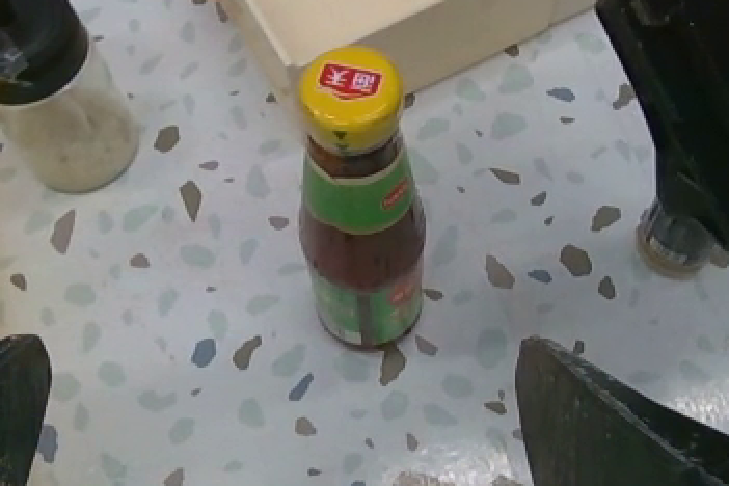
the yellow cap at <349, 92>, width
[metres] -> 0.031
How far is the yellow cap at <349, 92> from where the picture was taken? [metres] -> 0.249
